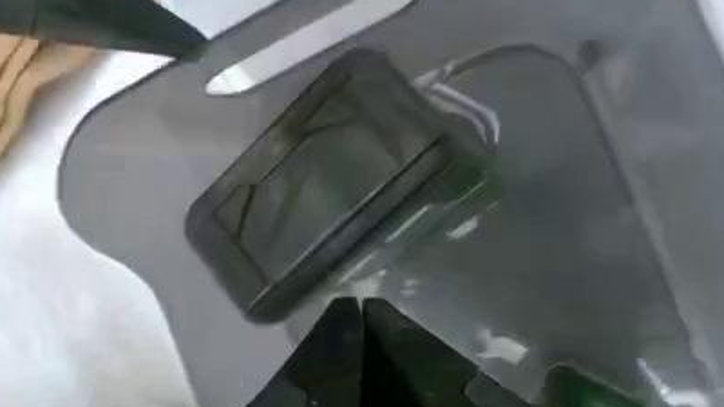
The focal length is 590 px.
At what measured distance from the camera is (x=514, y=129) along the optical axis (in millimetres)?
188

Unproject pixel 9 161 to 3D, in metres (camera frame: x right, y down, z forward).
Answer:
(-0.152, -0.018, 0.241)

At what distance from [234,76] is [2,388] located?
0.578 ft

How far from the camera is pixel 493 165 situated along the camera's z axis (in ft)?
0.621

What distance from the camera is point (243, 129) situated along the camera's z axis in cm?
21.0

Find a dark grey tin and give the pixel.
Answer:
[335, 187]

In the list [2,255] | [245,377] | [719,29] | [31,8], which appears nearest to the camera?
[31,8]

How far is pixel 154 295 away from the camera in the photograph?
224mm

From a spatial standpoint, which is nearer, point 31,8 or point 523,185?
point 31,8

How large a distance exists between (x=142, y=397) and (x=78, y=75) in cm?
13.3

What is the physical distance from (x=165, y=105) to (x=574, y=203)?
0.148 metres

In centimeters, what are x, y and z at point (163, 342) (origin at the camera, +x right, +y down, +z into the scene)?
(-7.8, 5.5, 22.4)

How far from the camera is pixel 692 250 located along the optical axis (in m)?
0.176

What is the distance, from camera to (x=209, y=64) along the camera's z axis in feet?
0.701

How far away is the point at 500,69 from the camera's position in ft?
0.617

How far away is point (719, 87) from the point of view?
0.174 meters

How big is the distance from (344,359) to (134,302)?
17.5 cm

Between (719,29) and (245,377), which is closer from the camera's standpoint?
(719,29)
